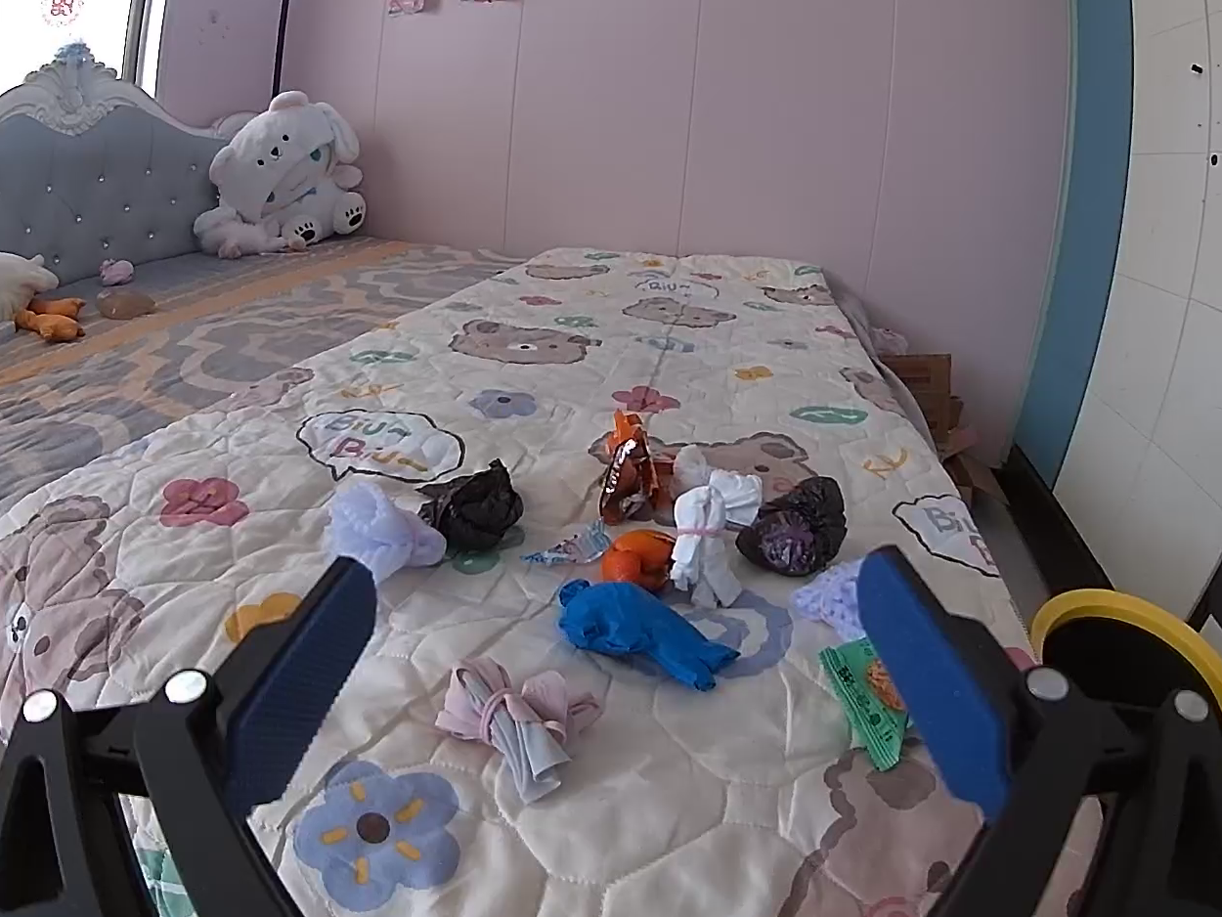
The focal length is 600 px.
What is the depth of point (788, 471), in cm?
57.2
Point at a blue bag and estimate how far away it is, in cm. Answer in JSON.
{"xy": [633, 632], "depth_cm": 31.2}
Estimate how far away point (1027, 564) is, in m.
1.343
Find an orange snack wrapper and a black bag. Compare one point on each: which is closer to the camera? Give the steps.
Orange snack wrapper: pixel (629, 475), depth ≈ 48.0 cm
Black bag: pixel (474, 504), depth ≈ 41.7 cm
Compare the depths: 41.7 < 48.0
Closer to the camera: black bag
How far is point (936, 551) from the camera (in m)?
0.461
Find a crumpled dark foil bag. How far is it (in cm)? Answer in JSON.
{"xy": [790, 529], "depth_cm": 41.2}
